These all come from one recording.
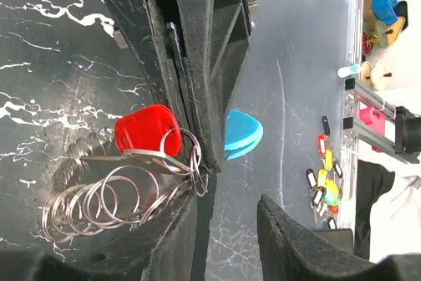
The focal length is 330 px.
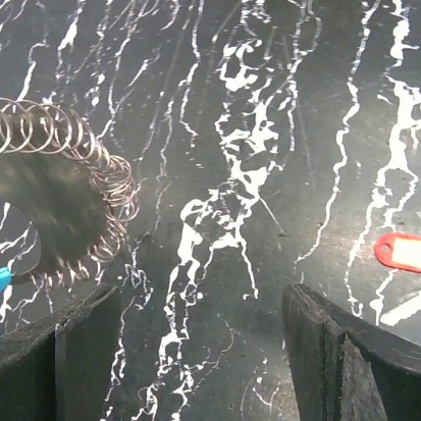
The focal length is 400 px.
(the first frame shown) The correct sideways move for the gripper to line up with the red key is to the left.
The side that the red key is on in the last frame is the right.
